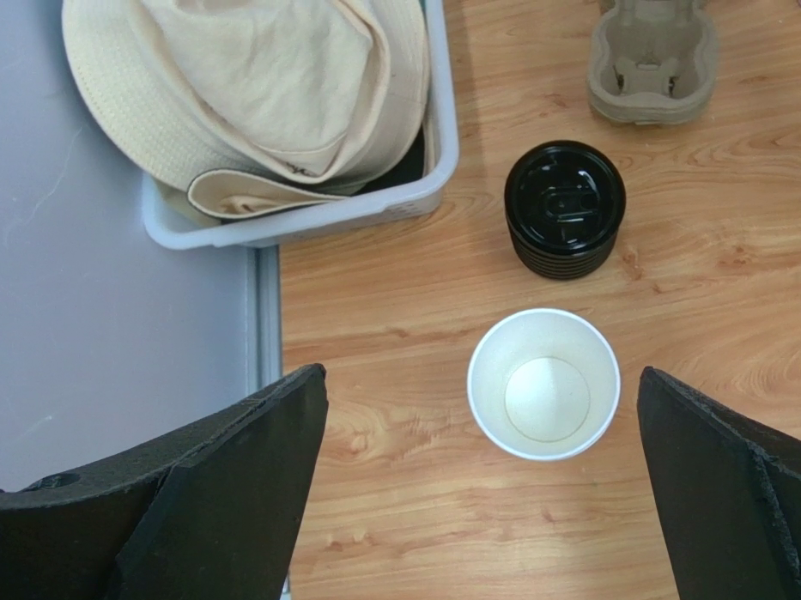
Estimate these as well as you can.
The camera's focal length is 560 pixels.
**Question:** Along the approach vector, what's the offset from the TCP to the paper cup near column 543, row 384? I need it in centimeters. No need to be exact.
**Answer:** About 14 cm along the axis.

